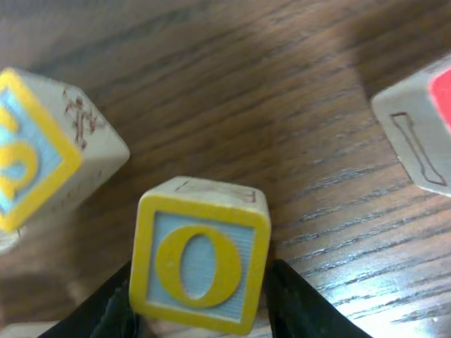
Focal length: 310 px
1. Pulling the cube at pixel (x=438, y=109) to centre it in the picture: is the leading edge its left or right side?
Left.
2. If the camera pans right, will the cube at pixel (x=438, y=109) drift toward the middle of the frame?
Yes.
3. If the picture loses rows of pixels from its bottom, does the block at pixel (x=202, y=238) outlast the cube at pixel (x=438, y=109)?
No.
